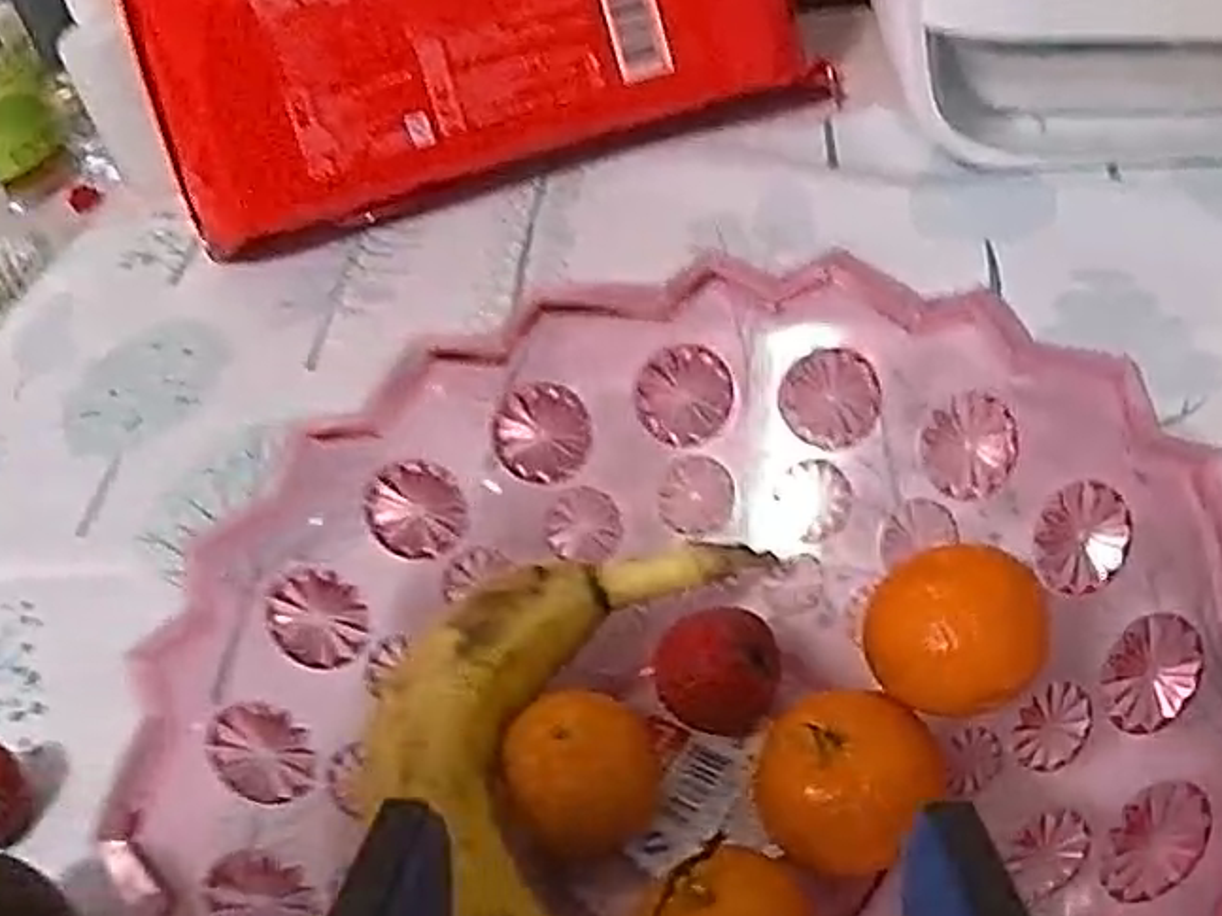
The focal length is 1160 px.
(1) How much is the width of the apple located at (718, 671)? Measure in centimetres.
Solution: Something like 3.3 cm.
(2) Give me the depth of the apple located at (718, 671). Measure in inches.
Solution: That's 11.4 in.
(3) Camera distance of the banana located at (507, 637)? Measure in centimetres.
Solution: Depth: 29.2 cm.
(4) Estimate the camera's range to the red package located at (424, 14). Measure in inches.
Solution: About 17.4 in from the camera.
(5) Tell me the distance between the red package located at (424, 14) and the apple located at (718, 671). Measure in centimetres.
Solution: Just about 31.7 cm.
